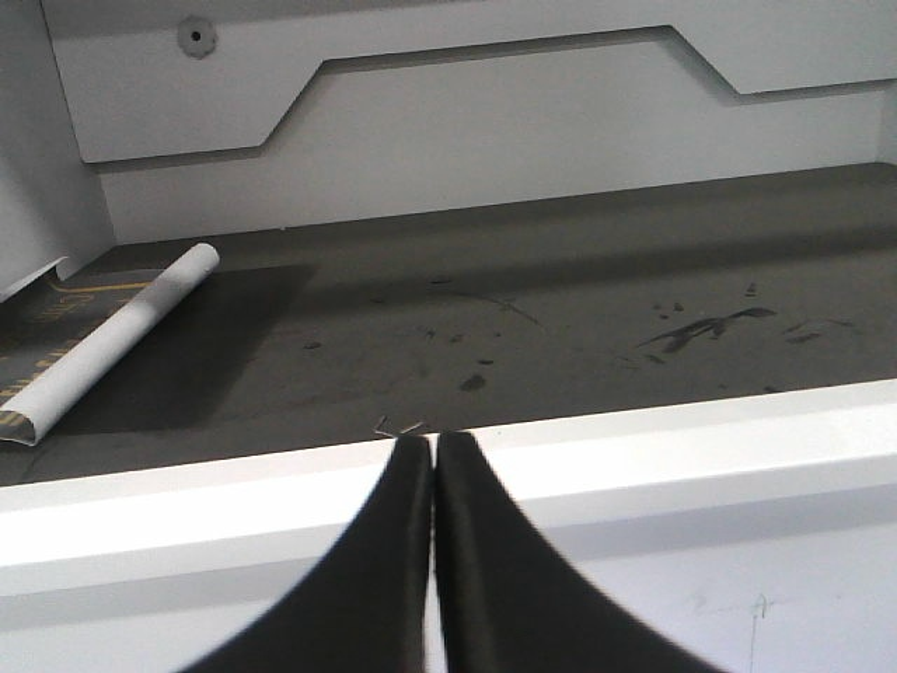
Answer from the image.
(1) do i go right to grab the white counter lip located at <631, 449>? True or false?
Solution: true
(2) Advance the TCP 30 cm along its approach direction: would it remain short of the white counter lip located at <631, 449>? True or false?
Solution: false
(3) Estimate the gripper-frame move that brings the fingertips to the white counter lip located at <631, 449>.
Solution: right by 10.8 cm, down by 13.5 cm, forward by 21.0 cm
